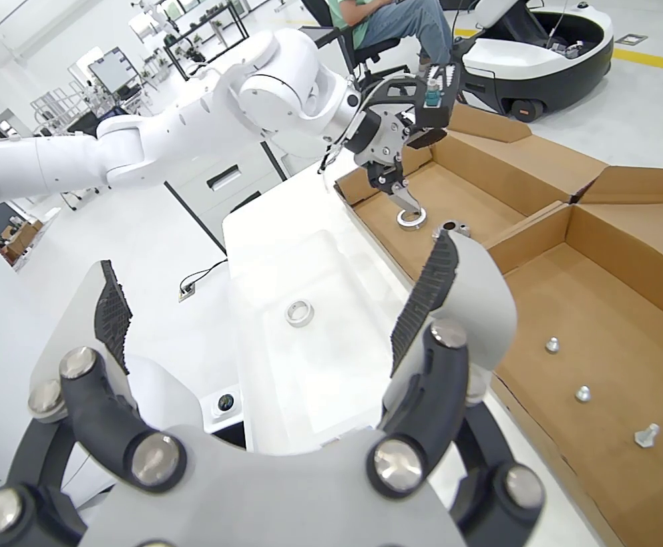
Are the camera and point x=617, y=276 separated by more than 200 mm? Return a boolean.
true
Give me the range from the camera to the bolt box near x=603, y=276. In mm, please. A rough figure will do. Number only.
435
Given point x=572, y=348 and point x=375, y=342, return the one farther from the camera.
point x=375, y=342
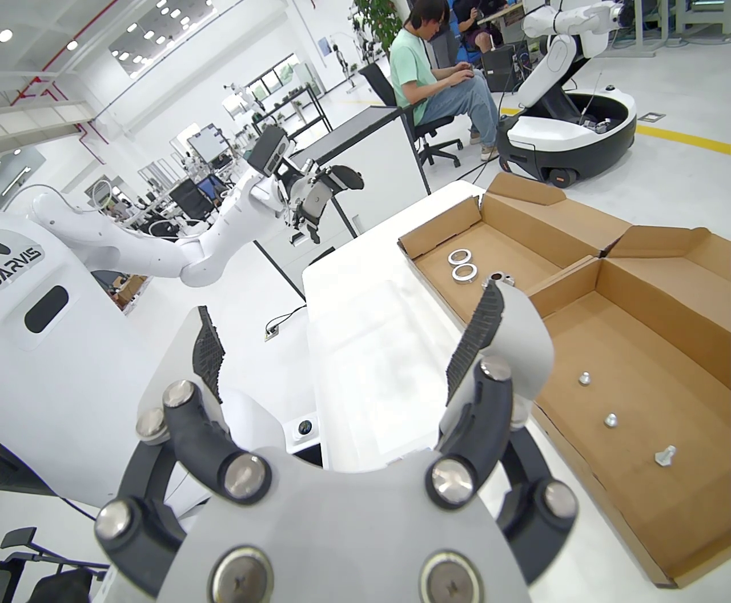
Are the camera and point x=426, y=356 separated by more than 970 mm? Return a boolean.
false
Give me the range from the camera to the bolts near x=611, y=420. In mm, please. A rough figure will do. Number only.
301
Given point x=435, y=80 and point x=80, y=129, return the one farther from the camera.
point x=80, y=129
